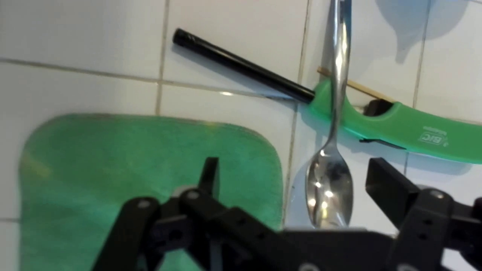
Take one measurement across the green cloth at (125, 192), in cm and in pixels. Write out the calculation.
Actual span: about 19.8 cm
Edge pixels: (19, 192), (282, 192)
Span in the image = 282 - 19 = 263 px
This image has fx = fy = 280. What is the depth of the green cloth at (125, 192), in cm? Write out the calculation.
Distance from the camera = focal length * actual span / span in the image = 280 * 19.8 / 263 = 21.1 cm
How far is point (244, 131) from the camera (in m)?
0.224
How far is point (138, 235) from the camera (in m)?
0.091
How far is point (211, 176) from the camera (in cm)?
13.3
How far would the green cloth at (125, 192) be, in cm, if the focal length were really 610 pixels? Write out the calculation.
Distance from the camera = focal length * actual span / span in the image = 610 * 19.8 / 263 = 45.9 cm
